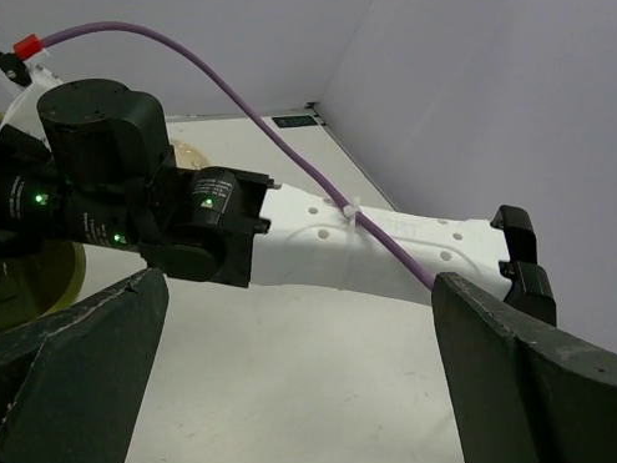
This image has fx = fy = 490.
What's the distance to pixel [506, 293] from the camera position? About 32.7 cm.
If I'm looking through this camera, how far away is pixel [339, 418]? About 59.9 cm from the camera.
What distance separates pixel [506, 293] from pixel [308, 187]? Roughly 57.8 cm.
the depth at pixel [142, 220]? Depth: 32.0 cm.
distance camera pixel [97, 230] That's 33.8 cm.
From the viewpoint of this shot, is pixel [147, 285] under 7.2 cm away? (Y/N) N
